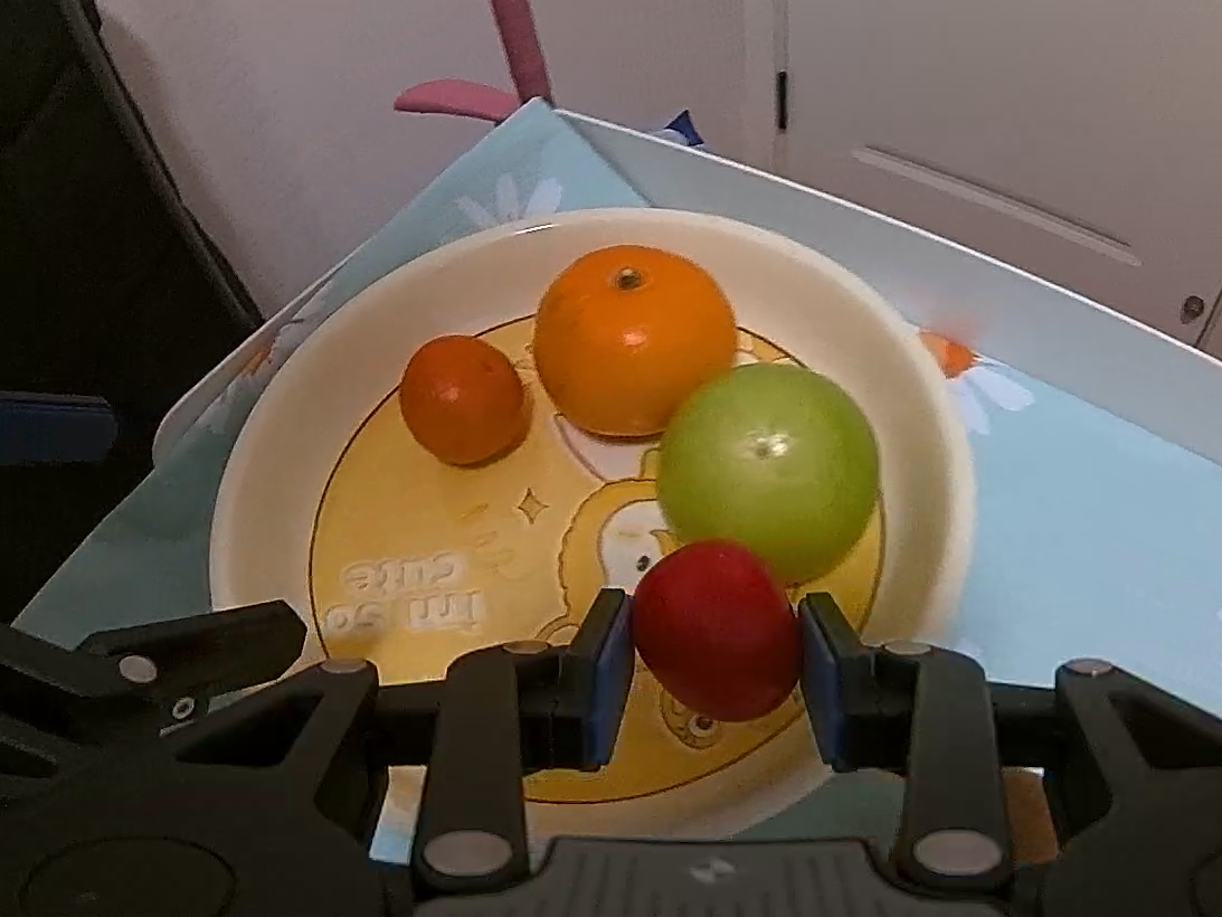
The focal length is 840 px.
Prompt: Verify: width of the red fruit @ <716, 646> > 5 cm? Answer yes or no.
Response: no

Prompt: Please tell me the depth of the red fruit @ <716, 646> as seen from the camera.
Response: 12.7 cm

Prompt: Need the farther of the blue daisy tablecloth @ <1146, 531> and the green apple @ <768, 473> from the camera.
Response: the blue daisy tablecloth

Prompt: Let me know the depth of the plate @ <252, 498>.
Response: 20.6 cm

